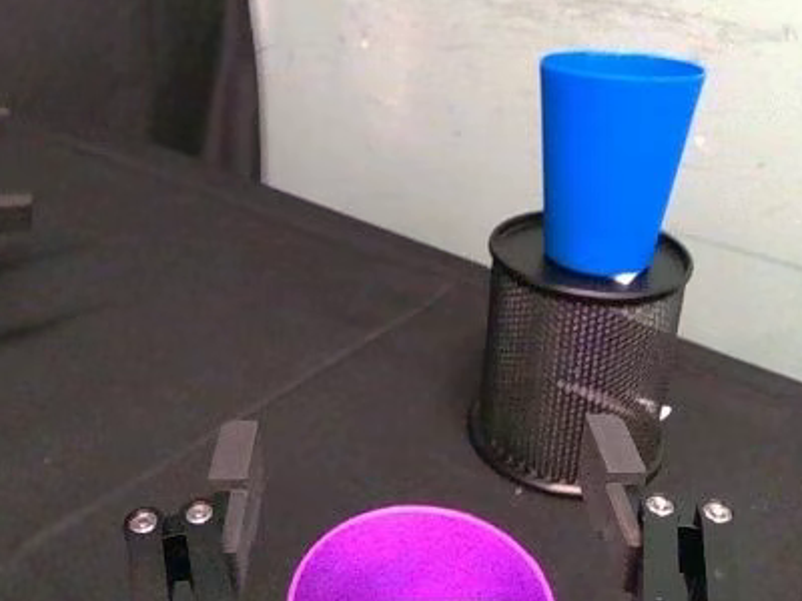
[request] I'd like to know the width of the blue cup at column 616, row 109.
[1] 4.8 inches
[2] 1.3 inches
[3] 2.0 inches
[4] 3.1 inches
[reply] [3]
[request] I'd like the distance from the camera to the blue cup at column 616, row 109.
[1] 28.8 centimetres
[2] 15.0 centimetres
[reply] [1]
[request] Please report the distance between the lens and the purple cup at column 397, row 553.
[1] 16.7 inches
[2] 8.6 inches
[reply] [2]
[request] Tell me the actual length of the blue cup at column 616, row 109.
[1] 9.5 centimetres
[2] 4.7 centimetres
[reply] [1]
